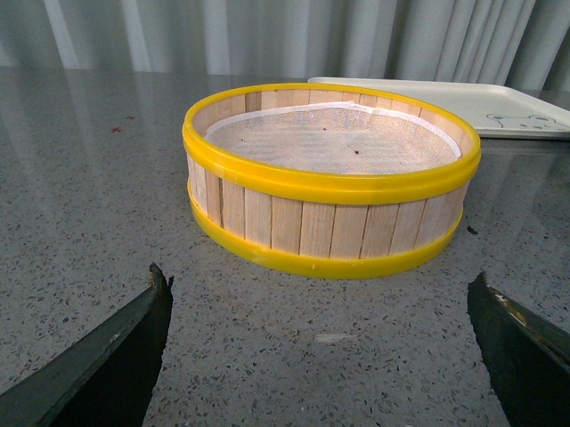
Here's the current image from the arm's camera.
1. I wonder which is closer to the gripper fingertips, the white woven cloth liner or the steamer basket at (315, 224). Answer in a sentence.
The steamer basket — that one's closer.
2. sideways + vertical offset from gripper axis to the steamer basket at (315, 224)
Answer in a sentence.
Go 0.8 cm right and 3.0 cm down.
